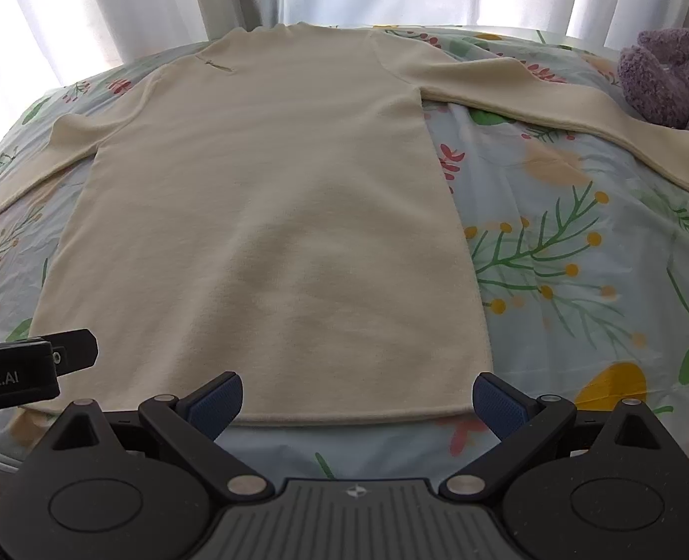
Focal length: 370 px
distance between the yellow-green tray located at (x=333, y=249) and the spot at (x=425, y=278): No yellow-green tray visible
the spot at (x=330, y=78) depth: 39.1 centimeters
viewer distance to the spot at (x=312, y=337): 23.4 centimeters
